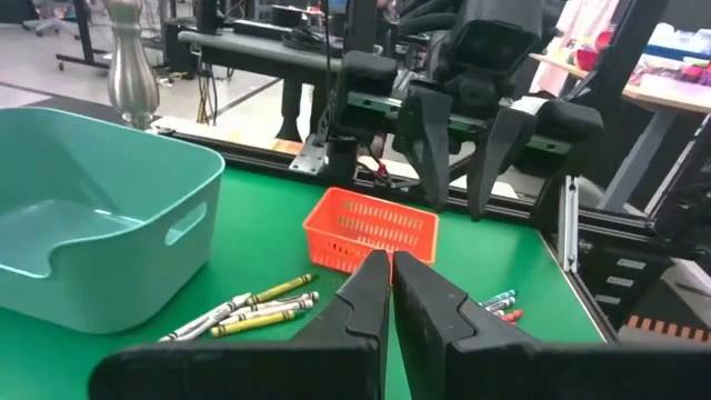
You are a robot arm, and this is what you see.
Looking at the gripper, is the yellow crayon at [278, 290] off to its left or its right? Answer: Going by the photo, left.
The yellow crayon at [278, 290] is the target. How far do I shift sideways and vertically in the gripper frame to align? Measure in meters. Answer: Go 0.097 meters to the left and 0.162 meters down.
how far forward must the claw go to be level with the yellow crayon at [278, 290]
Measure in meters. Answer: The yellow crayon at [278, 290]: 0.231 meters.
